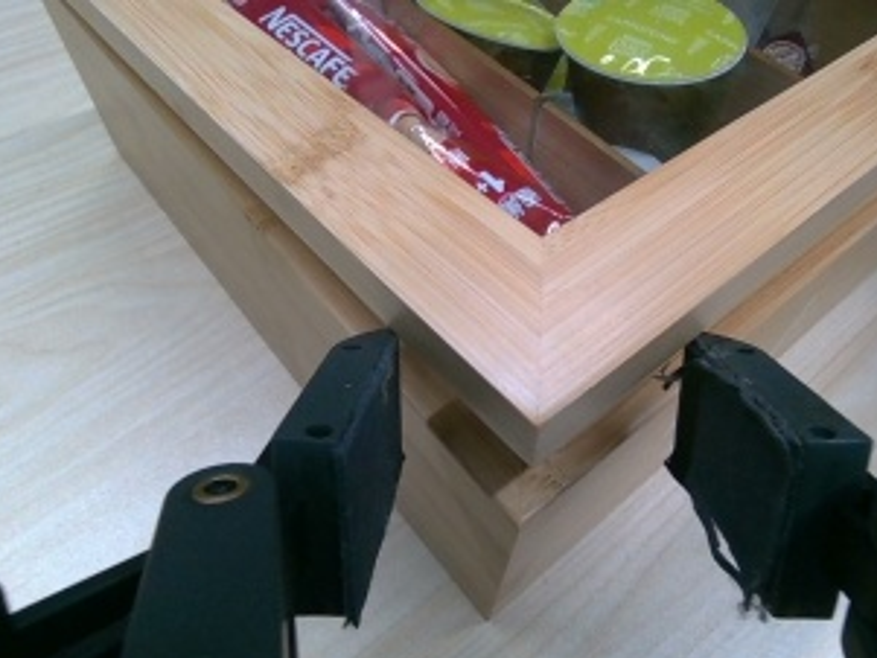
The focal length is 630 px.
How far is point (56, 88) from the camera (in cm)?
27.3
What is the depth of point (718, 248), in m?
0.10
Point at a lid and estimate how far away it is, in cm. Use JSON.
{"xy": [651, 42], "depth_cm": 17.2}
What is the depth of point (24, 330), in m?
0.20
